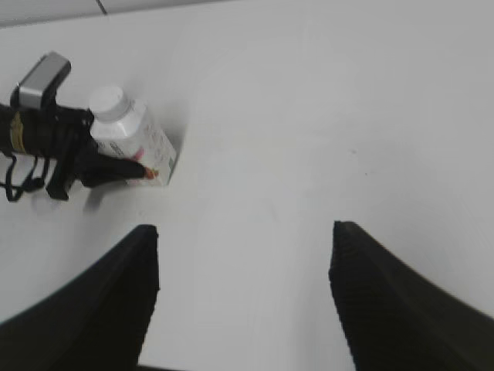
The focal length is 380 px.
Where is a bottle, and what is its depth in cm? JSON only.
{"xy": [137, 138], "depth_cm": 40.7}
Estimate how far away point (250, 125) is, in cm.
49.1
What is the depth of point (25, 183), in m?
0.468
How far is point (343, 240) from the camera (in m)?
0.107
